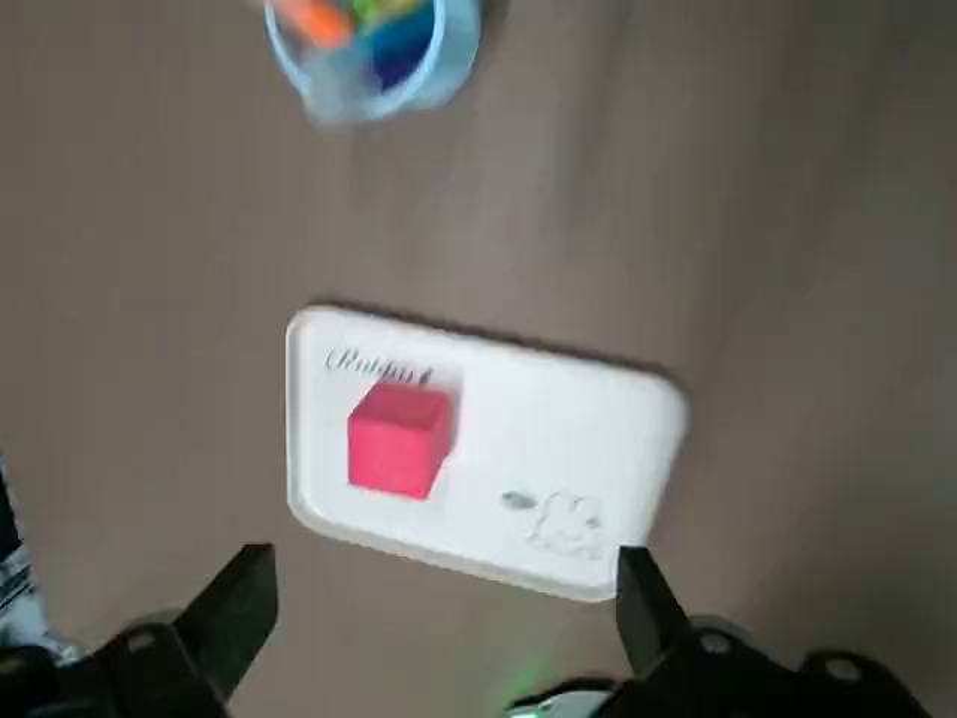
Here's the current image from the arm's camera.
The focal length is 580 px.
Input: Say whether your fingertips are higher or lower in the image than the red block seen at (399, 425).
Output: lower
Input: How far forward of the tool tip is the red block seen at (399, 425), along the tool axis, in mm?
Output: 255 millimetres
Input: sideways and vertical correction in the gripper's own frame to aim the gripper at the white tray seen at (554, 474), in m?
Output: 0.061 metres to the right, then 0.075 metres down
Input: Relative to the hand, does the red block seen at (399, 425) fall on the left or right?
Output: left
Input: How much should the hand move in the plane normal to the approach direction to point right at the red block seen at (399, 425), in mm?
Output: 54 millimetres to the left, then 23 millimetres down
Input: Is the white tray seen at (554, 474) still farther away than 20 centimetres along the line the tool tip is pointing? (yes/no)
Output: yes
